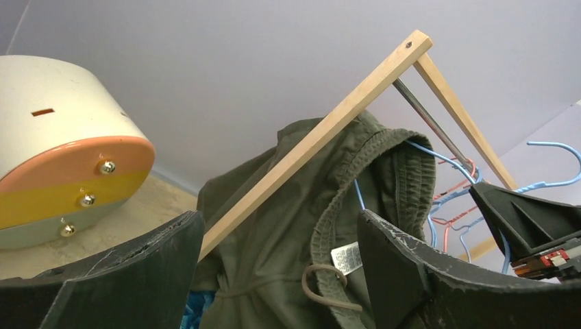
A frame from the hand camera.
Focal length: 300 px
[INFO] distance camera to the shorts near (274, 233) (cm): 40.2
[INFO] point (227, 124) depth value (cm): 74.5
[INFO] further back: point (205, 307) or point (218, 119): point (218, 119)
[INFO] point (268, 102) farther than point (385, 177) by (cm): 34.5
[INFO] point (181, 137) farther than point (220, 267) by (cm): 28.8
[INFO] point-to-point distance the shorts near (274, 233)–point (218, 119) (cm): 42.6
